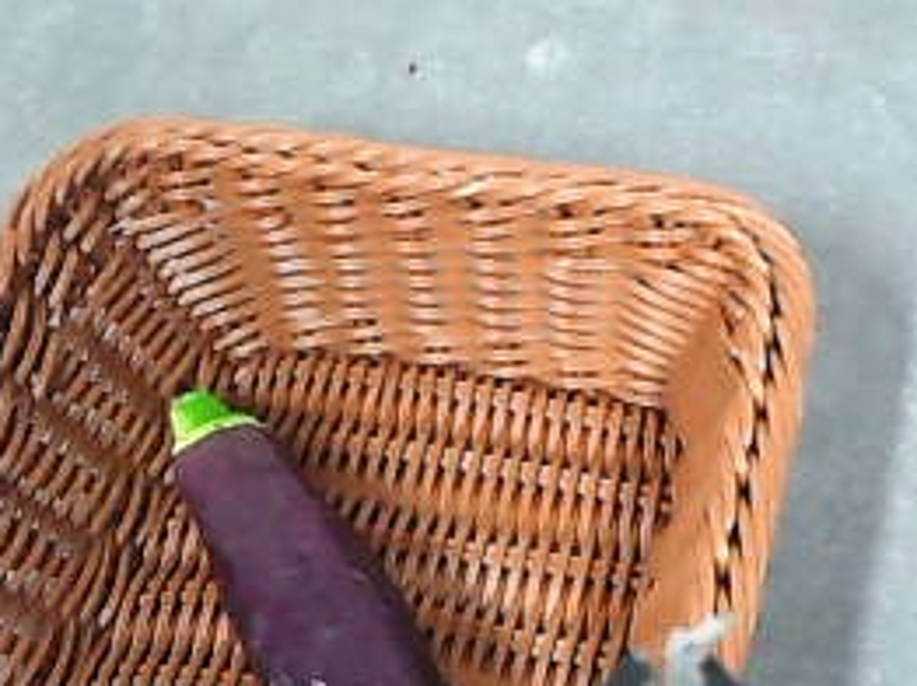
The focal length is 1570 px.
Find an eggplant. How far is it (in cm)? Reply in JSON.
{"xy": [330, 652], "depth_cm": 33.1}
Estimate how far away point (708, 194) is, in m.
0.360
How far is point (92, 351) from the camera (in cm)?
38.2
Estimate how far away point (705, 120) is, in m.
0.450
